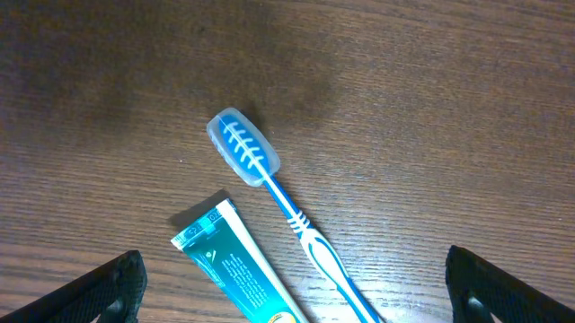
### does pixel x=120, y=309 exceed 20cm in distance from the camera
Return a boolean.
false

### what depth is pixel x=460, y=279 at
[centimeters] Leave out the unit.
8.0

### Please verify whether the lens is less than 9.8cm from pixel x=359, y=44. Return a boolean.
false

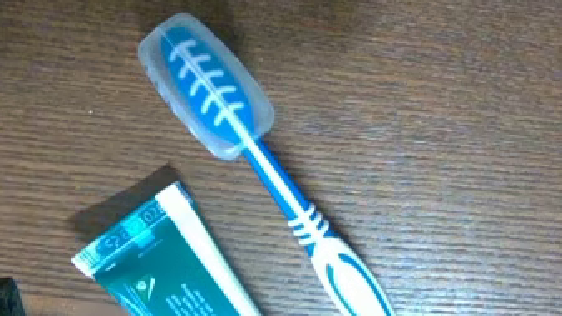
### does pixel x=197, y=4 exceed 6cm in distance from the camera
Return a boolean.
true

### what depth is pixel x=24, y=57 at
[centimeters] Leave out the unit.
14.2

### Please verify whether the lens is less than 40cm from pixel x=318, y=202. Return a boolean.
true

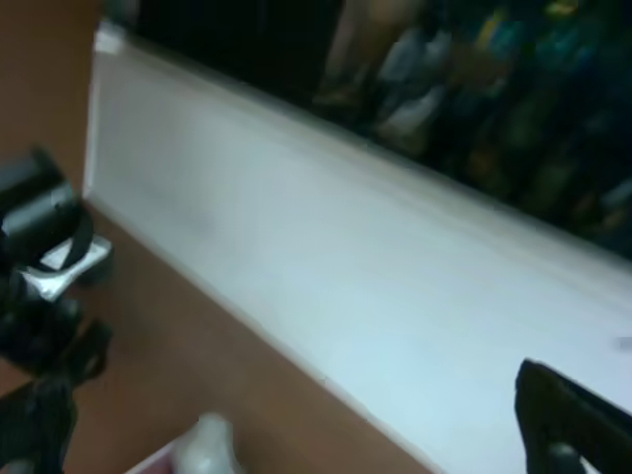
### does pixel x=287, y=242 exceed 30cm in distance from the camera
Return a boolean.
true

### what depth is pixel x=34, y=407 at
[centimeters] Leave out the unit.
7.6

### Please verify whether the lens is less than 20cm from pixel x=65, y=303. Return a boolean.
false

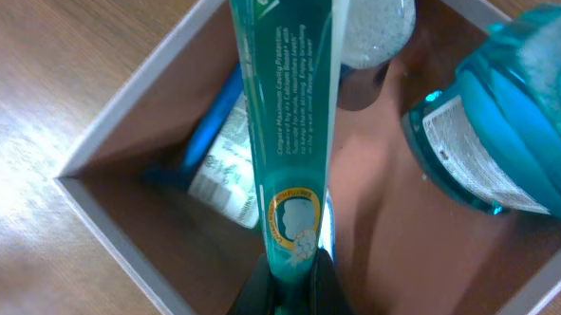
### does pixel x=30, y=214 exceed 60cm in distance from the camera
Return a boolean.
false

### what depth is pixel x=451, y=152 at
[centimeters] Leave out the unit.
15.1

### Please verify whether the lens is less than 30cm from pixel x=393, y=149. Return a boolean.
true

